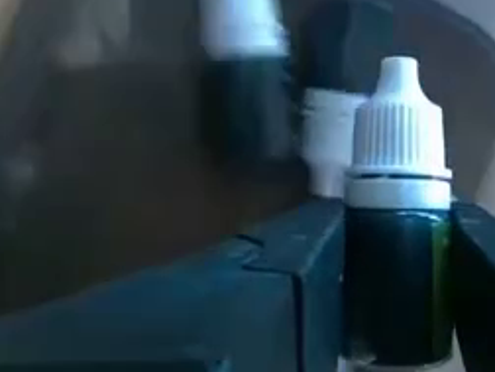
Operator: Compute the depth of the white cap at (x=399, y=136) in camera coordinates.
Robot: 9.8 cm.
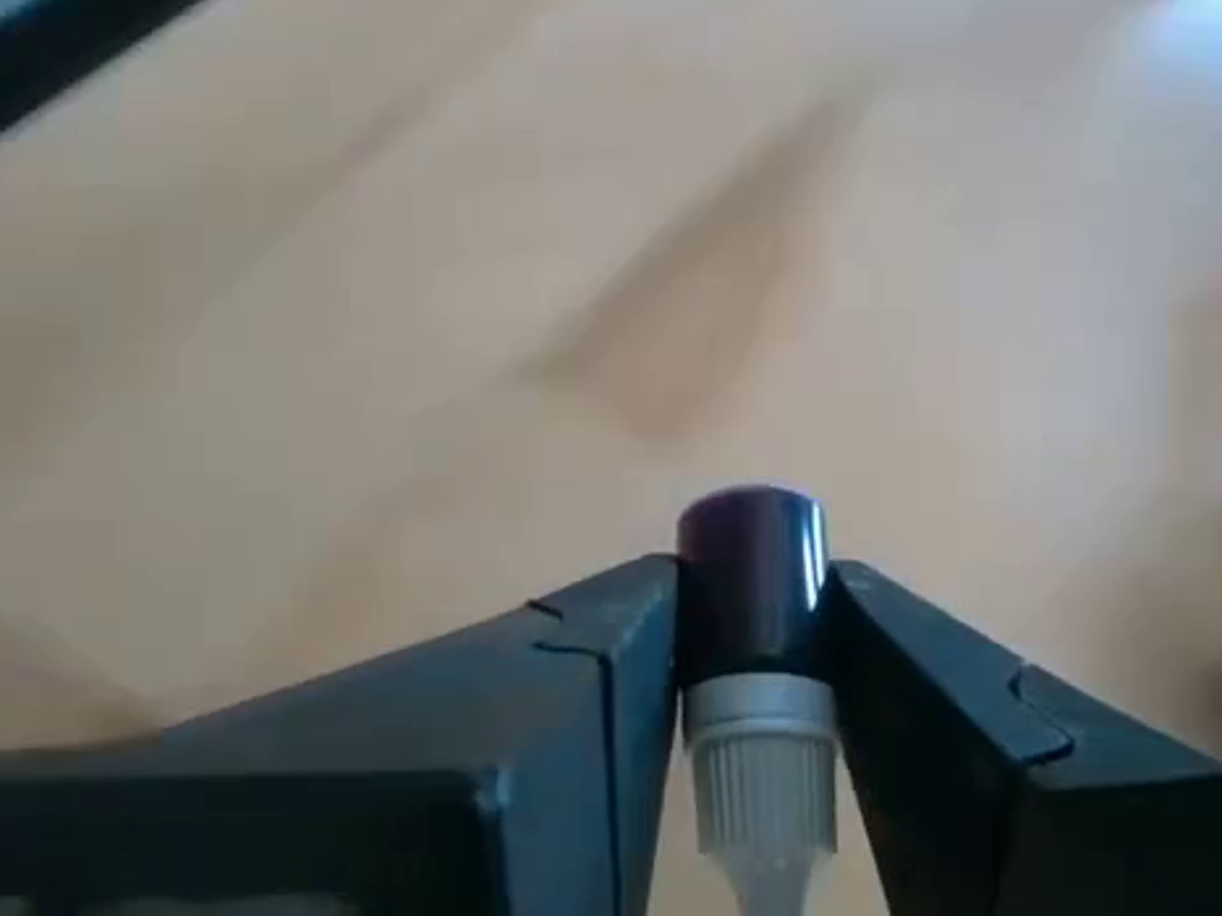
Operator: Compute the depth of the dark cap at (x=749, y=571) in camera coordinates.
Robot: 9.2 cm.
